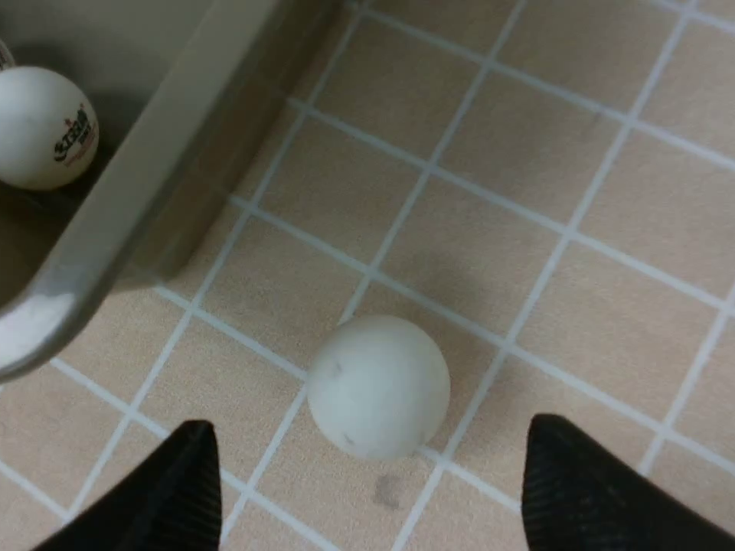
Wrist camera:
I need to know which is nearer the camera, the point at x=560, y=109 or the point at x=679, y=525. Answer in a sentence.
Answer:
It looks like the point at x=679, y=525 is nearer.
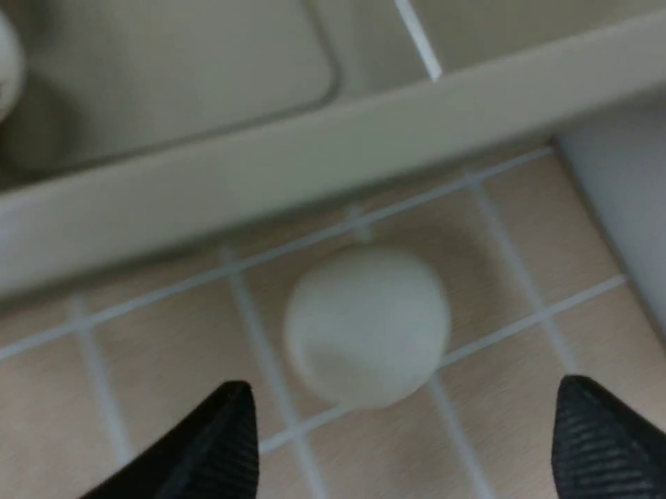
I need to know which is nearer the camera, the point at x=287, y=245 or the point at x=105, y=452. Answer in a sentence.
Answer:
It looks like the point at x=105, y=452 is nearer.
